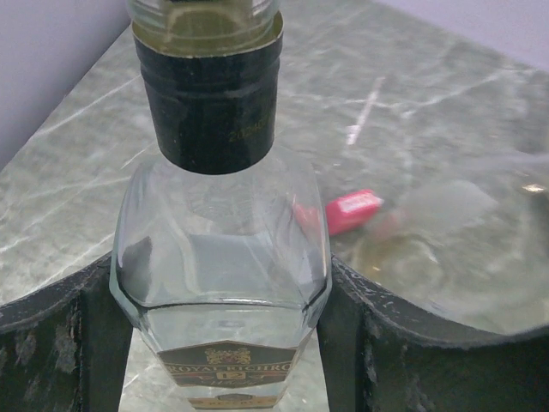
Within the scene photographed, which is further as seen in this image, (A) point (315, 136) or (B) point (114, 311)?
(A) point (315, 136)

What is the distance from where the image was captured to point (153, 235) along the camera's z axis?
10.4cm

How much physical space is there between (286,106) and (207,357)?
1.062 ft

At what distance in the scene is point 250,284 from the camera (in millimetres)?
99

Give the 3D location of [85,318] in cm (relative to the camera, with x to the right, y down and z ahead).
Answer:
(-4.5, 2.7, 8.3)

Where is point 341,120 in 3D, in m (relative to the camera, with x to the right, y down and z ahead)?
(0.070, -0.090, 0.400)

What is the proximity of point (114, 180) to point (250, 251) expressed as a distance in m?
0.271

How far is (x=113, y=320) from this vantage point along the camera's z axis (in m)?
0.102

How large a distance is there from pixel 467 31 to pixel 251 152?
19.47 inches

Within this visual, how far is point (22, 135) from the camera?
34.2cm

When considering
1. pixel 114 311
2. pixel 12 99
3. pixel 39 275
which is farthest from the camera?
pixel 12 99

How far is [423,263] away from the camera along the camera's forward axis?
35.0 centimetres

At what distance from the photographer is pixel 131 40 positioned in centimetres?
39.8

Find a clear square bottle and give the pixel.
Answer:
[220, 241]

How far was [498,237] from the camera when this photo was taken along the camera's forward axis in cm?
37.4

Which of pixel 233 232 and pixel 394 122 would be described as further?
pixel 394 122

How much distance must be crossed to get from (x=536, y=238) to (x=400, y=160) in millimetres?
149

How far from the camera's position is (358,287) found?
101 millimetres
